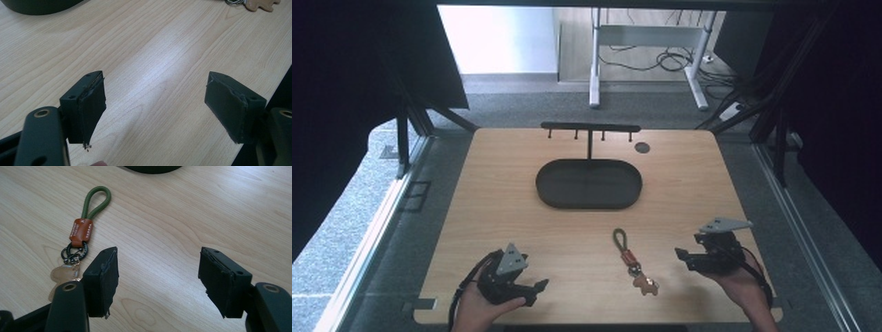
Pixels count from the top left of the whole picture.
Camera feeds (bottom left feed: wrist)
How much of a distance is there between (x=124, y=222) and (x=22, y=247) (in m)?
0.14

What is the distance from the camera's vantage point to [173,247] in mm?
200

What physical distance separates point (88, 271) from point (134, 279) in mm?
116

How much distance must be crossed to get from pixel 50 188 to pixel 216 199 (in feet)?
0.88

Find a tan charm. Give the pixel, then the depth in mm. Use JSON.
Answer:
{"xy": [64, 273], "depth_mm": 184}

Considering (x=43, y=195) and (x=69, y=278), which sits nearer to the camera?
(x=69, y=278)

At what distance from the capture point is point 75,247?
198 mm

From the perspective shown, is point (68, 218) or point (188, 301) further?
point (68, 218)

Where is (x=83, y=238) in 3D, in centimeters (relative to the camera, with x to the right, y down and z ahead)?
(-8.1, -1.4, 19.2)

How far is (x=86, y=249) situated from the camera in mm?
191

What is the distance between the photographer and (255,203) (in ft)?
0.75

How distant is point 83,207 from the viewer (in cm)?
22.6

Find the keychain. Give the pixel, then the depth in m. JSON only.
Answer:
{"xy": [81, 239], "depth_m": 0.191}

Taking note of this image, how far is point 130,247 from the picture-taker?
200 millimetres

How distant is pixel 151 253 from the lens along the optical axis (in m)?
0.20

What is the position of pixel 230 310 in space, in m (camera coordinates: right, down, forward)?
(0.040, 0.029, 0.070)

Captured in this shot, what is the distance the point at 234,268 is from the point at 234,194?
21.4 cm

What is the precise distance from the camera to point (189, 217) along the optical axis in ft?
0.72

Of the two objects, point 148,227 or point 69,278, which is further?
point 148,227
